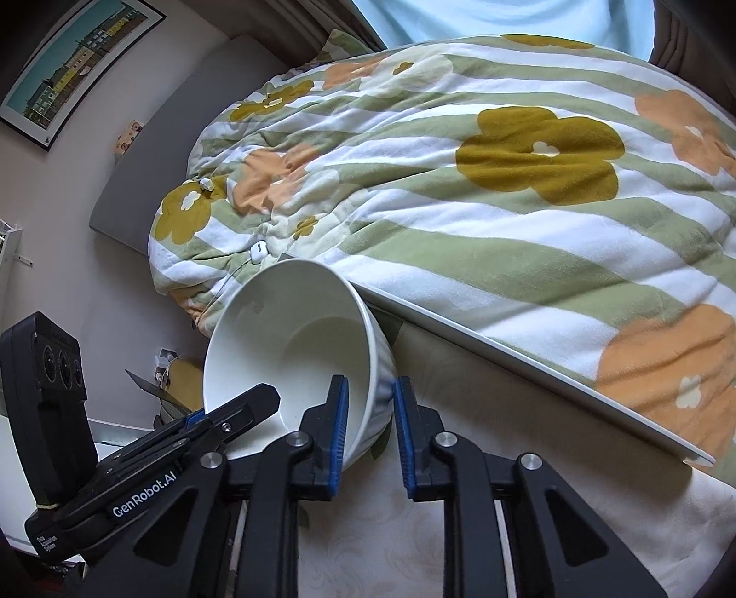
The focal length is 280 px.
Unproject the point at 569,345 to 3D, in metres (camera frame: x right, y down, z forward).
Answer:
(0.200, 0.033, 0.229)

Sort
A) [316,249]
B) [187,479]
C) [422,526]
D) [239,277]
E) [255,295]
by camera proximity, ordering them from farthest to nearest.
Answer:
[239,277] > [316,249] > [255,295] > [422,526] > [187,479]

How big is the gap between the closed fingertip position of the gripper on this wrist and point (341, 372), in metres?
0.03

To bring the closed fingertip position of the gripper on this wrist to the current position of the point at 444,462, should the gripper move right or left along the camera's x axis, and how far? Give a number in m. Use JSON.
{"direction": "right", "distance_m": 0.020}

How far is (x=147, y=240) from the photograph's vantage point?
726 mm

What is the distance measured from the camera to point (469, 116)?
364 mm

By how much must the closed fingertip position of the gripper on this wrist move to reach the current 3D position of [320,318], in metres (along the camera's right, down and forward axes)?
(-0.029, -0.033, 0.031)

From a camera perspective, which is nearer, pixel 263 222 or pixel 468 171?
pixel 468 171

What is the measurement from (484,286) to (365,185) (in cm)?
28.5

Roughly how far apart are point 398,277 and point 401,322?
0.21 metres

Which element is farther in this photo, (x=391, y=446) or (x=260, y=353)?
(x=260, y=353)

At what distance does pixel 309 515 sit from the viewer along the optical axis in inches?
5.46

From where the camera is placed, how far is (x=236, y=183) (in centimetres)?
60.6

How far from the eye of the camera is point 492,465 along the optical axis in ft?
0.21

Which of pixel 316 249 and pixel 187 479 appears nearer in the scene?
pixel 187 479

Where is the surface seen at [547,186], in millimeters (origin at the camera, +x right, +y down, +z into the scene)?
(230, -162, 282)

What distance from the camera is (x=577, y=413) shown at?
86 millimetres

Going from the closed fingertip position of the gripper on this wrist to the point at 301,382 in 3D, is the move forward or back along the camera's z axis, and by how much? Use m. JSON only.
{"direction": "forward", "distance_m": 0.033}

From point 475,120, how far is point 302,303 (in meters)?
0.43

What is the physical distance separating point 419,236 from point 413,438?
1.026 feet

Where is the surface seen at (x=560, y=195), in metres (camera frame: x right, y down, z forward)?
(0.240, -0.147, 0.271)

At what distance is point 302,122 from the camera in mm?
583

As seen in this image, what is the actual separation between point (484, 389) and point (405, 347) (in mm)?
45

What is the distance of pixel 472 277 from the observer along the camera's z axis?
294mm

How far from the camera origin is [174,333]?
96.9 cm

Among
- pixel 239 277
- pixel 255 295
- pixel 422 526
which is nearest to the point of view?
pixel 422 526

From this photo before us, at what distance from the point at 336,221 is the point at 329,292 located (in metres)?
0.37
